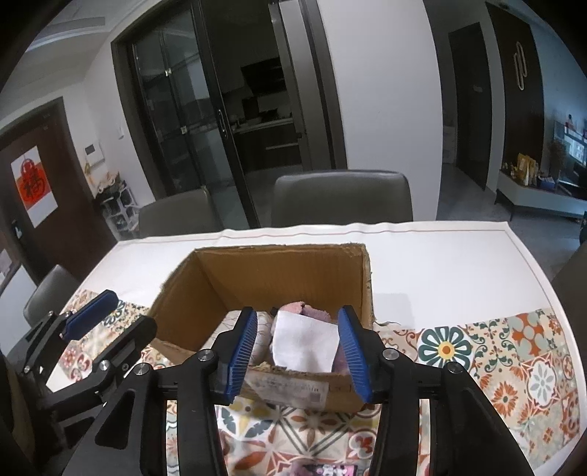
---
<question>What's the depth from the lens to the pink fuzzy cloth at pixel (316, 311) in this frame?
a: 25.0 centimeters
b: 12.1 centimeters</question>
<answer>a</answer>
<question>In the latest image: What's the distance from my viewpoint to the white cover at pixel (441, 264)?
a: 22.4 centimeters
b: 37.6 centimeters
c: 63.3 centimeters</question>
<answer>b</answer>
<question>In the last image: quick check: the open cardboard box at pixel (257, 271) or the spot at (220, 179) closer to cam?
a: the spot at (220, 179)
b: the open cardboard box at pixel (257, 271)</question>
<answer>b</answer>
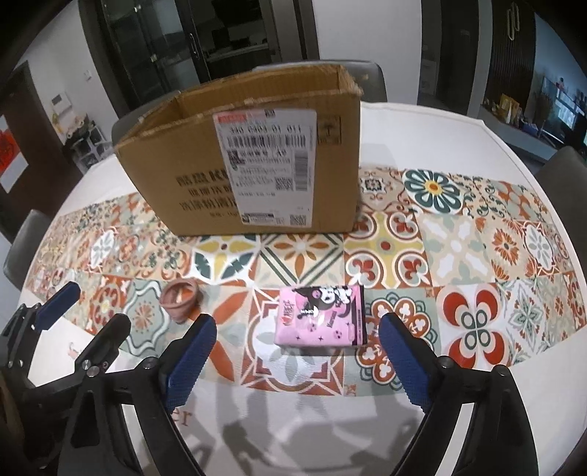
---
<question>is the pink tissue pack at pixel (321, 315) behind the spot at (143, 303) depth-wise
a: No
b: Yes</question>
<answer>a</answer>
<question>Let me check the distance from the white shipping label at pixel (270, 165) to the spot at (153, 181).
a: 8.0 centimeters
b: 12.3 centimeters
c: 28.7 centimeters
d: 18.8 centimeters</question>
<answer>b</answer>
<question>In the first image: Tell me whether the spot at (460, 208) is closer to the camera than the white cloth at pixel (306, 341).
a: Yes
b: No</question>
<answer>b</answer>
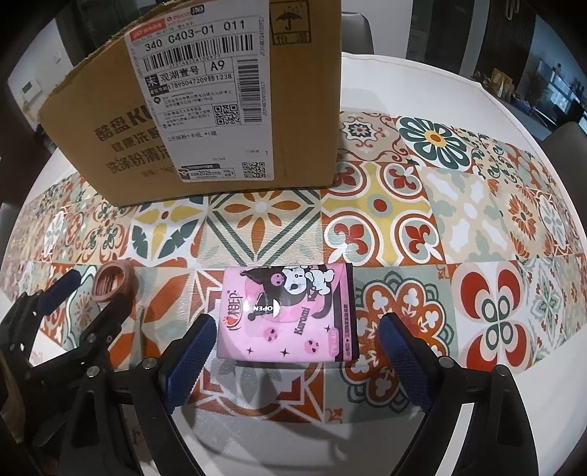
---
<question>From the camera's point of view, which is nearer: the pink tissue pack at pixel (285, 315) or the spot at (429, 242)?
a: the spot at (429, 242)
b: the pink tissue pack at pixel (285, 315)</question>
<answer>b</answer>
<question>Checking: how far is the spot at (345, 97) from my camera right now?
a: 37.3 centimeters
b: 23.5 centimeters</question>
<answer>b</answer>
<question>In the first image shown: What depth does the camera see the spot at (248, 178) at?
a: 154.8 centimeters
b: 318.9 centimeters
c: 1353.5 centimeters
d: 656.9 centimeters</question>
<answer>b</answer>
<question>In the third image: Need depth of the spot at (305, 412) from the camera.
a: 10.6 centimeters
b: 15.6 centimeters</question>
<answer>a</answer>
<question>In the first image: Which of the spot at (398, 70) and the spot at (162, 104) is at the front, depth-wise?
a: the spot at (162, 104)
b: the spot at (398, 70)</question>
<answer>b</answer>
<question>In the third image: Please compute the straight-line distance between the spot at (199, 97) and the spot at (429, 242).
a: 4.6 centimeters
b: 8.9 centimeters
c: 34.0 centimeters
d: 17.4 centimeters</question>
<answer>d</answer>
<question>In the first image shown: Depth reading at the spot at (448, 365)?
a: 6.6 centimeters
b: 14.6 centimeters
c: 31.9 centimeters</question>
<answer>a</answer>
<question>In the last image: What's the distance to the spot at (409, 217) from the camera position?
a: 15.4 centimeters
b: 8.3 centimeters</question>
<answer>a</answer>
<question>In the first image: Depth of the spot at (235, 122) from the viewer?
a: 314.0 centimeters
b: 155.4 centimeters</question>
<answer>a</answer>
